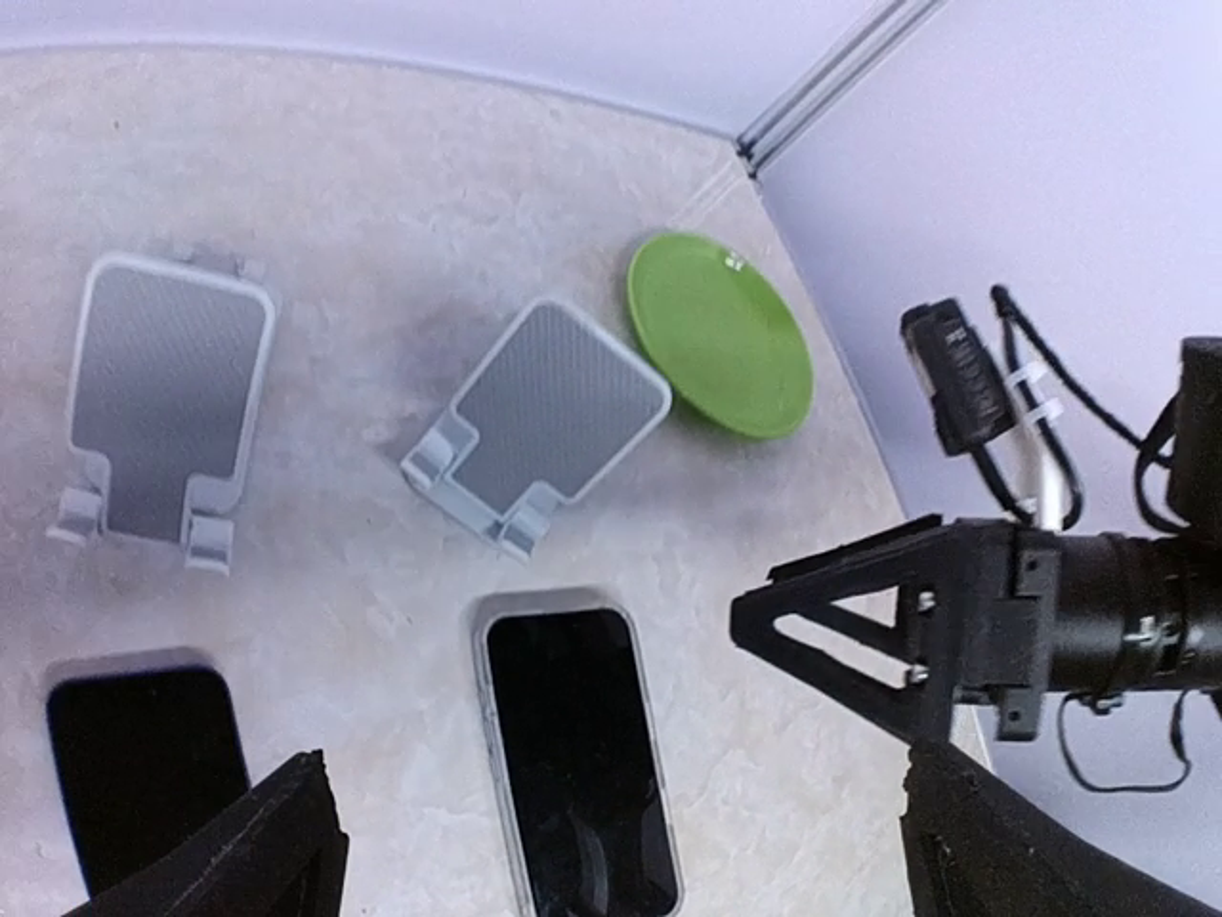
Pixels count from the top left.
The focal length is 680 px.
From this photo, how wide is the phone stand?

approximately 2.6 inches

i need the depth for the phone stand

approximately 10.2 inches

